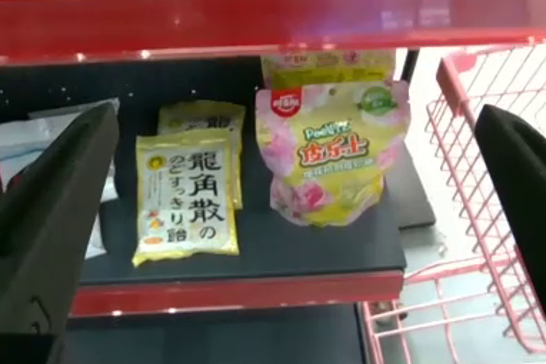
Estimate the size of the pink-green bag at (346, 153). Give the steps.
Actual size ≈ 15.4 cm
Edge pixels: (264, 157), (398, 151)
Apparent size = √((398 - 264)² + (157 - 151)²) = 134 px
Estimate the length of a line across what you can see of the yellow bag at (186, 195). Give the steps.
Actual size ≈ 11.8 cm
Edge pixels: (137, 199), (227, 192)
Apparent size = √((227 - 137)² + (199 - 192)²) = 90 px
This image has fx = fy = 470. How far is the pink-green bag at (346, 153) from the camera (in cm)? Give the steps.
Depth = focal length × actual size / apparent size = 470 × 15.4 / 134 = 54.0 cm
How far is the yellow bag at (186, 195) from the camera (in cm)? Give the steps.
Depth = focal length × actual size / apparent size = 470 × 11.8 / 90 = 61.6 cm
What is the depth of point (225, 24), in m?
0.258
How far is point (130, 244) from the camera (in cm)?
59.9
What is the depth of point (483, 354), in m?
0.979
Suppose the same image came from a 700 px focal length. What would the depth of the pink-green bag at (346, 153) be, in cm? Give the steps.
Depth = focal length × actual size / apparent size = 700 × 15.4 / 134 = 80.4 cm
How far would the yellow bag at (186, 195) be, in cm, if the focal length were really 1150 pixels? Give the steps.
Depth = focal length × actual size / apparent size = 1150 × 11.8 / 90 = 150.8 cm
